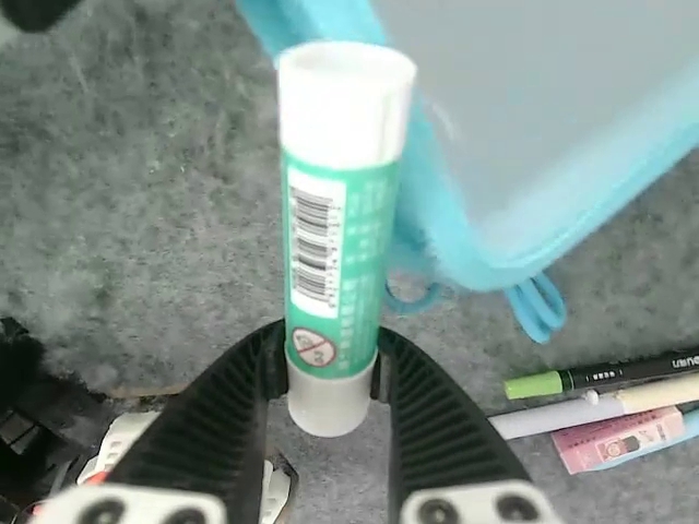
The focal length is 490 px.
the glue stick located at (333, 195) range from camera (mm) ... 85
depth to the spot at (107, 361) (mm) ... 244
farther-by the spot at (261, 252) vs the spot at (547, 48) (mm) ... 40
